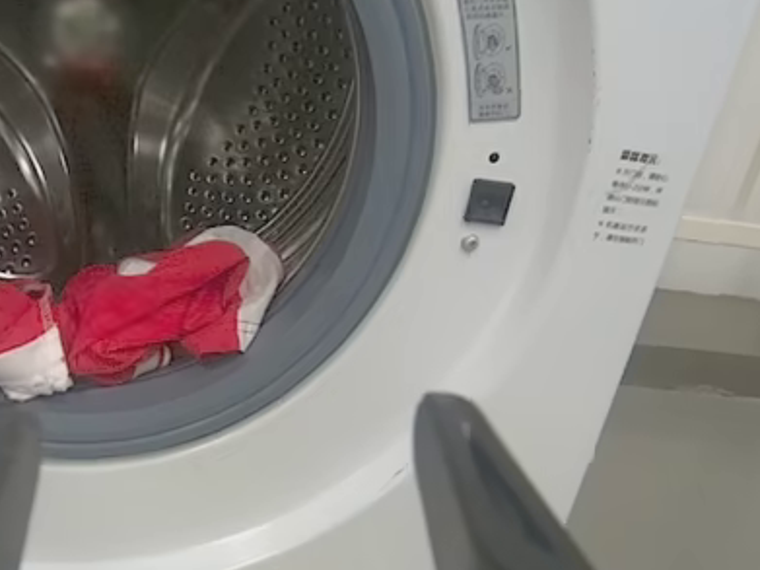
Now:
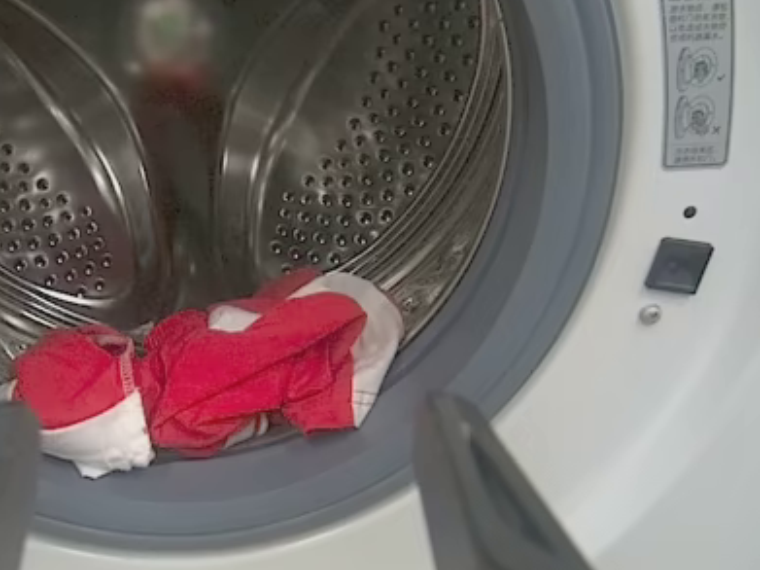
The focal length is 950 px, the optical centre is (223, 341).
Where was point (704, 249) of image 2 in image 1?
[507, 188]
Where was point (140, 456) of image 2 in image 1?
[60, 382]
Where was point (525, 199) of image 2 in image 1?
[364, 150]
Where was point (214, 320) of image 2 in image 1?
[121, 268]
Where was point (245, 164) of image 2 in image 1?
[154, 147]
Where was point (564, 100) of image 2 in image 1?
[386, 67]
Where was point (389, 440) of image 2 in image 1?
[264, 355]
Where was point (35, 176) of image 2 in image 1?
out of view
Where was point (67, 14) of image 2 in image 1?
out of view
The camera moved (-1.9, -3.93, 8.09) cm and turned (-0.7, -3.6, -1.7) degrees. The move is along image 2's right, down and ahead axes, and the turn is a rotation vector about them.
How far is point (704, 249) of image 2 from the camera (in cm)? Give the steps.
In image 1: (507, 188)
Lens distortion: small
Without the rotation = (507, 188) rotated by (0.7, 3.6, 1.7) degrees = (579, 182)
Shift in x = 579 - 704 = -125 px
Pixels from centre = 579 - 223 = 356 px
Depth = (focal length · move right - pixels from centre · move ahead) / shift = (950 · (-1.9) - 356 · 8.09) / (-125) = (-1805 - 2880.04) / (-125) = -4685.04 / (-125) = 37.5 cm
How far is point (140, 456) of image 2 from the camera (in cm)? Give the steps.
In image 1: (60, 382)
Lens distortion: small
Without the rotation = (60, 382) rotated by (0.7, 3.6, 1.7) degrees = (120, 366)
Shift in y = 366 - 456 = -90 px
Pixels from centre = 366 - 341 = 25 px
Depth = (focal length · move down - pixels from centre · move ahead) / shift = (950 · (-3.93) - 25 · 8.09) / (-90) = (-3733.5 - 202.25) / (-90) = -3935.75 / (-90) = 43.7 cm
